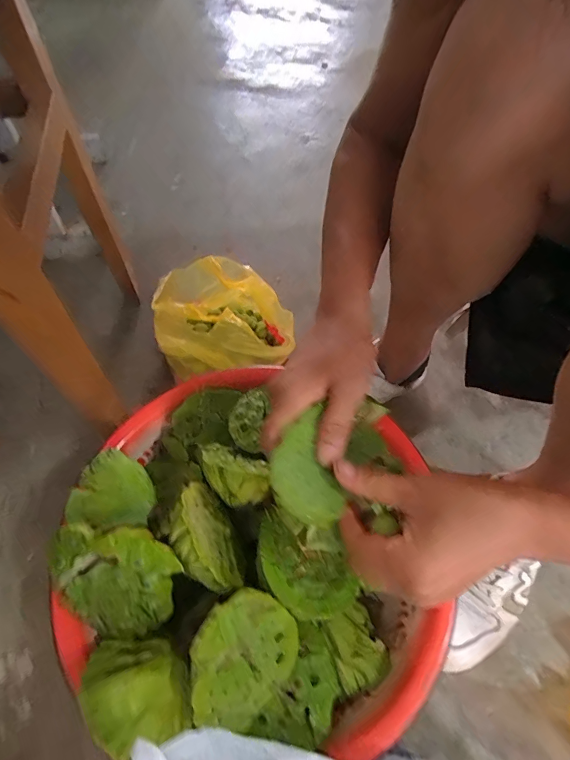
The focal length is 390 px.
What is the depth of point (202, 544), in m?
0.31
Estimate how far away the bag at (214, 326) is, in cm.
55.4
